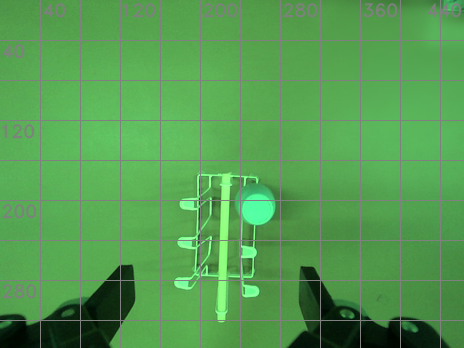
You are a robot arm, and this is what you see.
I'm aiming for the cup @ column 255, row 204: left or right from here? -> right
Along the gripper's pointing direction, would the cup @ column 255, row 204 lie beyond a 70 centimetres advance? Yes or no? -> no
